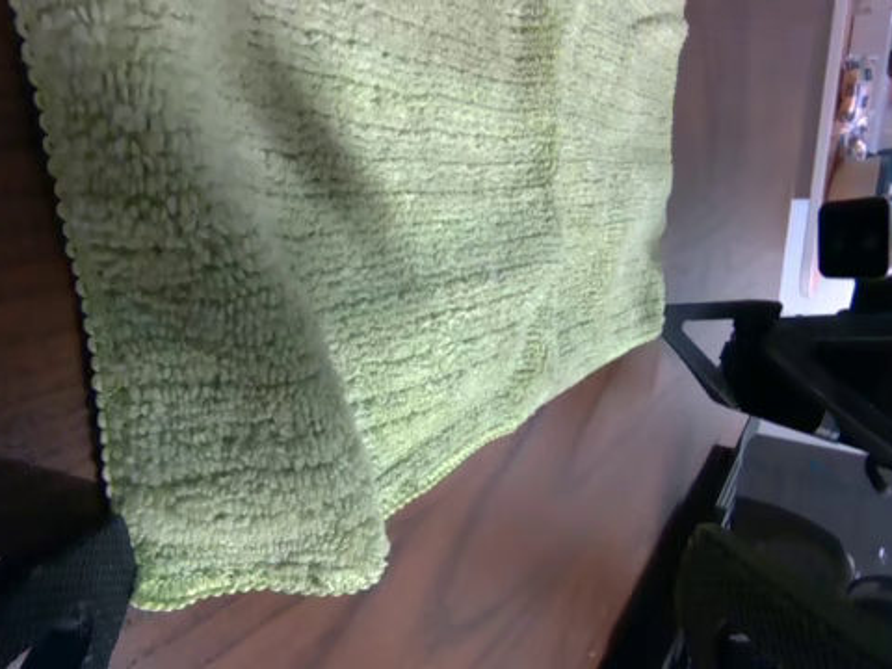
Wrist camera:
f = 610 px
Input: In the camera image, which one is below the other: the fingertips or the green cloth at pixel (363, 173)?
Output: The fingertips.
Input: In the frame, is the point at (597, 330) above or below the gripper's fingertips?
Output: Above.
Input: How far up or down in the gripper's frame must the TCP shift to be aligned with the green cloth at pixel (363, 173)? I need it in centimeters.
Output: Up by 5 centimeters.
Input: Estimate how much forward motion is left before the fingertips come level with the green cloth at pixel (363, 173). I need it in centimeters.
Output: 6 centimeters.
